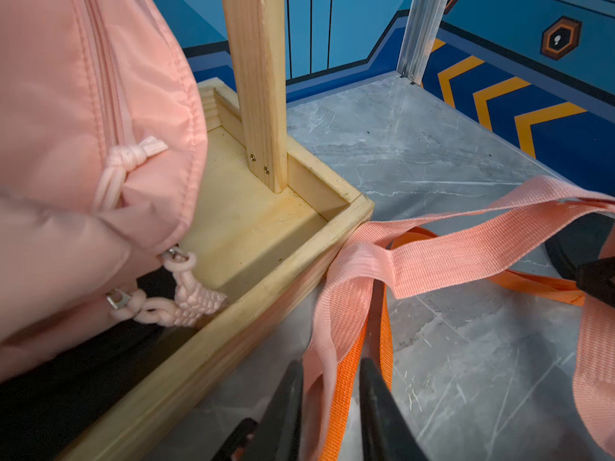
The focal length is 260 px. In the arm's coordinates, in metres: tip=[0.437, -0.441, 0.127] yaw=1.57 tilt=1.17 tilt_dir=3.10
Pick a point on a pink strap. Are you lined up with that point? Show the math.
Pink strap: pixel (468, 255)
Where the gripper would land, going straight down: (322, 401)
Gap right in the picture ~ 0.100 m
Gap up in the picture ~ 0.081 m
Picture right, in the arm's axes = (cos(yaw), sin(yaw)) = (cos(1.57), sin(1.57)) = (0.001, 1.000)
Picture up, in the arm's axes = (-sin(yaw), cos(yaw)) = (-1.000, 0.001)
Move = gap right * picture right + gap up * picture up = 0.100 * (0.001, 1.000) + 0.081 * (-1.000, 0.001) = (-0.081, 0.100) m
New position = tip + move = (0.437, -0.441) + (-0.081, 0.100) = (0.356, -0.341) m
Length of the move = sqrt((-0.081)**2 + 0.100**2) = 0.129 m
Lined up (within 0.02 m)? 0.129 >= 0.02, so no
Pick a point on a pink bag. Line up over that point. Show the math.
Pink bag: pixel (88, 133)
Where the gripper would land, going straight down: (322, 401)
Gap right in the picture ~ -0.130 m
Gap up in the picture ~ 0.098 m
Picture right, in the arm's axes = (cos(yaw), sin(yaw)) = (cos(1.57), sin(1.57)) = (0.001, 1.000)
Picture up, in the arm's axes = (-sin(yaw), cos(yaw)) = (-1.000, 0.001)
Move = gap right * picture right + gap up * picture up = -0.130 * (0.001, 1.000) + 0.098 * (-1.000, 0.001) = (-0.098, -0.130) m
New position = tip + move = (0.437, -0.441) + (-0.098, -0.130) = (0.339, -0.571) m
Length of the move = sqrt((-0.098)**2 + (-0.130)**2) = 0.163 m
Lined up before the move (within 0.02 m)? 0.163 >= 0.02, so no
